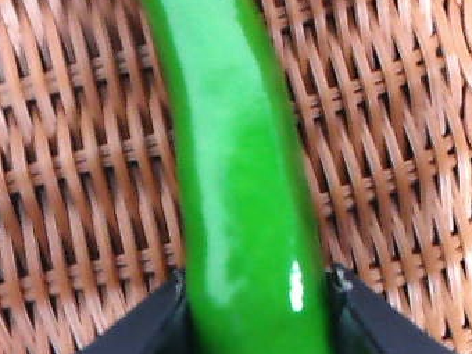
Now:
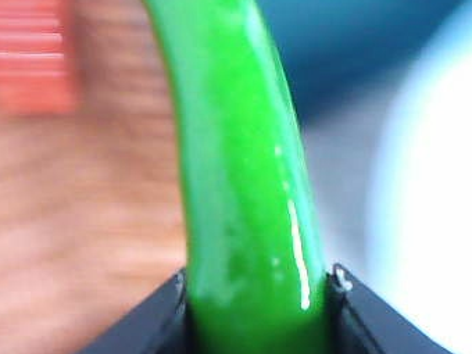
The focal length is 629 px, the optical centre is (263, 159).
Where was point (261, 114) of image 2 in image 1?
moved
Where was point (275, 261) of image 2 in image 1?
moved
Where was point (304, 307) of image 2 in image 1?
moved
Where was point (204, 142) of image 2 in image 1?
moved
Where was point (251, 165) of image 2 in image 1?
moved
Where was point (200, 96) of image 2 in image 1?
moved
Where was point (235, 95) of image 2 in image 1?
moved
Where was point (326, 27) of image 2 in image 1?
out of view
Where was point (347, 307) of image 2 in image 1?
on the gripper
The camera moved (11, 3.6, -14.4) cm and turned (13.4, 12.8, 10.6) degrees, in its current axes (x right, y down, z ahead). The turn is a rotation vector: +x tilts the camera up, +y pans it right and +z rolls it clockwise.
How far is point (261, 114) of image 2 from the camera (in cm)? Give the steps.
In image 1: it moved, so can't triangulate
Depth by eye: about 11.4 cm
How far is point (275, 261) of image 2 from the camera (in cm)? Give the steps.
In image 1: it moved, so can't triangulate
Depth by eye: about 10.8 cm
